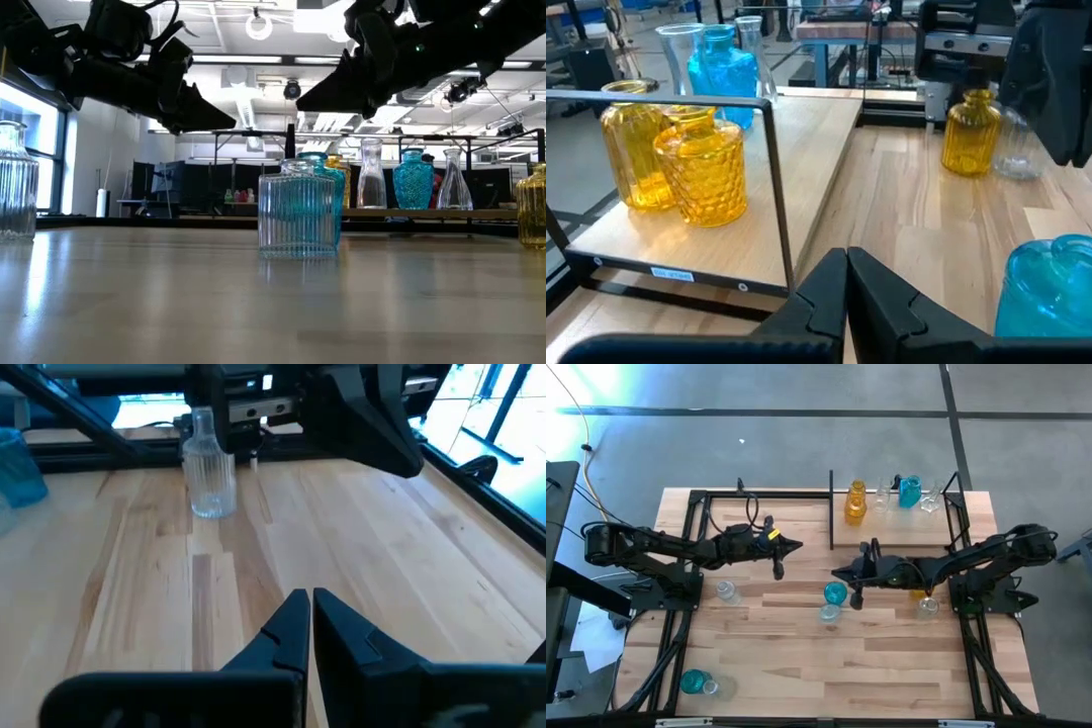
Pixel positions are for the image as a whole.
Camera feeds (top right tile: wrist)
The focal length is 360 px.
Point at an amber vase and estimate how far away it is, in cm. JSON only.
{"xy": [972, 132], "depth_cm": 43.0}
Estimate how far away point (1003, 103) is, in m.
0.218
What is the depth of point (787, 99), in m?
0.589
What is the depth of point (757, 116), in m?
0.528
